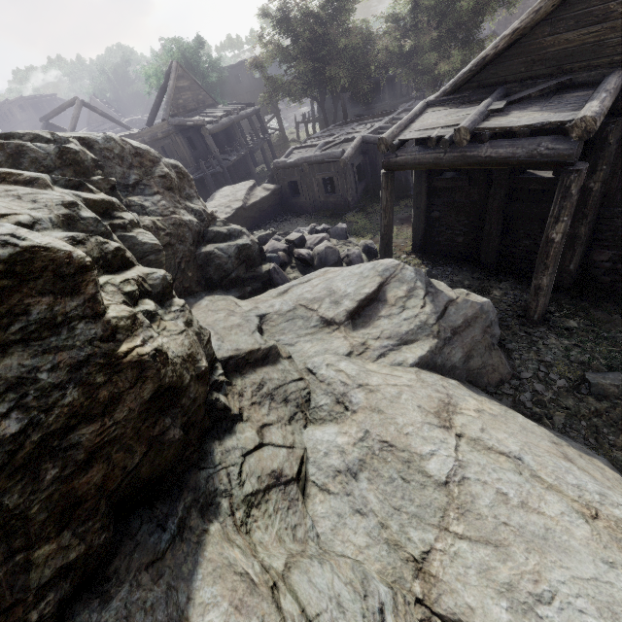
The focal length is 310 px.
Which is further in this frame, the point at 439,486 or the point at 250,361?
the point at 250,361

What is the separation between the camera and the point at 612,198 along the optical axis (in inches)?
299

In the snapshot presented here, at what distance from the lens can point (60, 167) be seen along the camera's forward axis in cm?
613

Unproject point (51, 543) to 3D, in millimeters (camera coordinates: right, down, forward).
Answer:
(-2009, 1805, 2412)

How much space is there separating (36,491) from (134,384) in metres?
0.96

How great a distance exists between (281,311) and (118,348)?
512 cm

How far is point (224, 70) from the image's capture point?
37594mm

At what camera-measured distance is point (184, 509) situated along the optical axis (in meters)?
3.58

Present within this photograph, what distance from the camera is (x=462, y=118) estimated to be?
7895 millimetres

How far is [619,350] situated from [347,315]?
6251 mm

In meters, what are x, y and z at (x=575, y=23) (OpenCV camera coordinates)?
(5.65, -6.13, 6.64)

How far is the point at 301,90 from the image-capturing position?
2903cm

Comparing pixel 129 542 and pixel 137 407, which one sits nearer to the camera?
pixel 137 407

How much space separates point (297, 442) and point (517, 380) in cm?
529

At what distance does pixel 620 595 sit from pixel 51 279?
593 cm

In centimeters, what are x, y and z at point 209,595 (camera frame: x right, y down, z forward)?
(-92, 258, 282)

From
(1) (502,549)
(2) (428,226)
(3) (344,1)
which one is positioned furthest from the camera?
(3) (344,1)

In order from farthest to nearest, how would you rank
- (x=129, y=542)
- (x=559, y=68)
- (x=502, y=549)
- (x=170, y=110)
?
(x=170, y=110) > (x=559, y=68) > (x=502, y=549) > (x=129, y=542)

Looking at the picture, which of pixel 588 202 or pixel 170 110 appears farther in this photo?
pixel 170 110

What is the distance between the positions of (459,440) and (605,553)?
1794 mm

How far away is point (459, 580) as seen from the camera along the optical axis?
3312mm

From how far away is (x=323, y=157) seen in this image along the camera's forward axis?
1588cm

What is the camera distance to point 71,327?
256 cm
